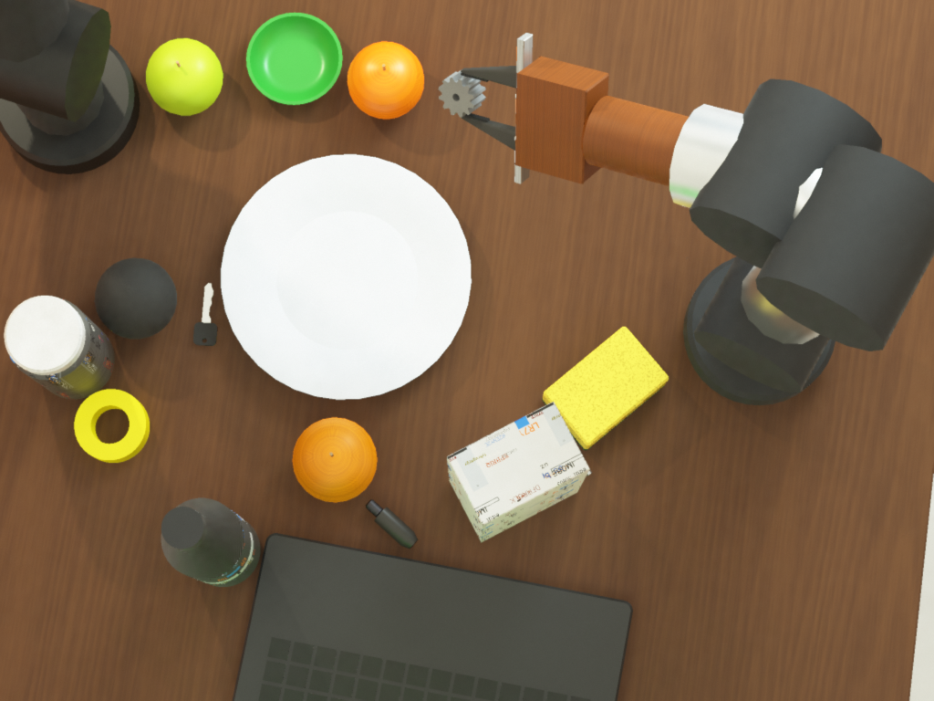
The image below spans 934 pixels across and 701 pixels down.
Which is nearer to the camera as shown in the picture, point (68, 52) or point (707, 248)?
point (68, 52)

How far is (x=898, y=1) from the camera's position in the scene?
1.660 meters

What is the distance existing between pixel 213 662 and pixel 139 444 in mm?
188

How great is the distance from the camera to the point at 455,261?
5.260ft

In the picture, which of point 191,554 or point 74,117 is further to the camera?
point 74,117

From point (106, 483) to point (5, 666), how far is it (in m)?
0.169

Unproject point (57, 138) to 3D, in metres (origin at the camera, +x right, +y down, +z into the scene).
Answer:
(-0.342, -0.177, 1.604)

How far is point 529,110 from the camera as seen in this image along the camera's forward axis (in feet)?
4.497

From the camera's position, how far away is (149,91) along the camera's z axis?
5.301 feet

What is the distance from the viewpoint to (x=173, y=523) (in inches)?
53.25

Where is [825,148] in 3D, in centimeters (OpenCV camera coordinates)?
(23.6, -13.3, 126.1)

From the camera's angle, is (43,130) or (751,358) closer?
(751,358)

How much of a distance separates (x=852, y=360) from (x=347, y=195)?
44.7 cm

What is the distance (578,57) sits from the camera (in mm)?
1652

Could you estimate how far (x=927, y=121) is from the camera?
164.1cm

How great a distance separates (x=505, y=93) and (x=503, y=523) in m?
0.385

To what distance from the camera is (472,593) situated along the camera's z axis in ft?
5.122
